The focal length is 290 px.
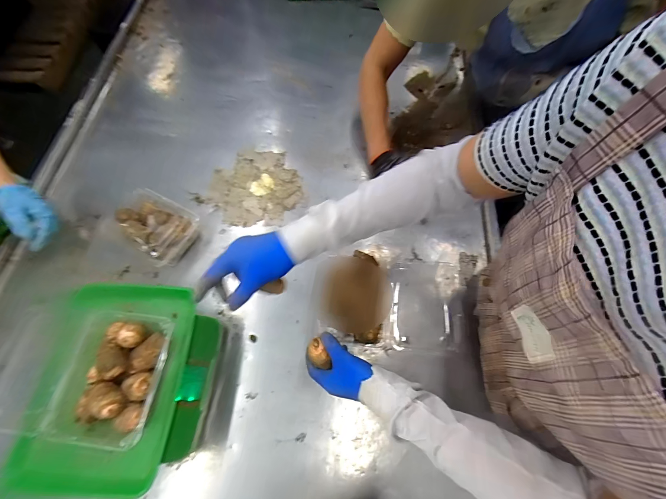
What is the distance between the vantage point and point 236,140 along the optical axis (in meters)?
0.784

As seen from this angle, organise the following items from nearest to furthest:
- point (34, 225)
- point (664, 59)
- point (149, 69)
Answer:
point (664, 59)
point (34, 225)
point (149, 69)

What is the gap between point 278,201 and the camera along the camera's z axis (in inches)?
27.79

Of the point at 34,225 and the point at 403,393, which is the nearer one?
the point at 403,393

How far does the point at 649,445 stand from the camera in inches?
7.31

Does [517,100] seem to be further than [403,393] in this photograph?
Yes

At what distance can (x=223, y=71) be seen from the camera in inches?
35.34

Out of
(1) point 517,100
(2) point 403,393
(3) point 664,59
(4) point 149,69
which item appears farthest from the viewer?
(4) point 149,69

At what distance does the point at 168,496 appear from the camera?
1.611 ft

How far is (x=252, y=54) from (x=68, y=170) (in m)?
0.650

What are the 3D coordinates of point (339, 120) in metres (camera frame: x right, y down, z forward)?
(0.017, -0.359, 0.815)

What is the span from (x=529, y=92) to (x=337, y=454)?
900mm

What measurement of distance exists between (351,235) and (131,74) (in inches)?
37.62

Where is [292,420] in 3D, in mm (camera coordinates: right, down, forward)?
(-73, 306, 523)

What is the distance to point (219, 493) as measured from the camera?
482 millimetres

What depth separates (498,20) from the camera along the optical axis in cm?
58.4

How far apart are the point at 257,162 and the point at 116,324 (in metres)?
0.469

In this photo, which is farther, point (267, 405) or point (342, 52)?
point (342, 52)

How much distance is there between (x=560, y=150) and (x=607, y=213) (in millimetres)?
64

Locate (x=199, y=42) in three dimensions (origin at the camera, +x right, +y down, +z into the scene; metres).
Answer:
(-0.459, -0.713, 1.005)

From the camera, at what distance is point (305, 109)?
831 mm

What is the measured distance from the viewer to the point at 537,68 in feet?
2.094

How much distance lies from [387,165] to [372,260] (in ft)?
0.797
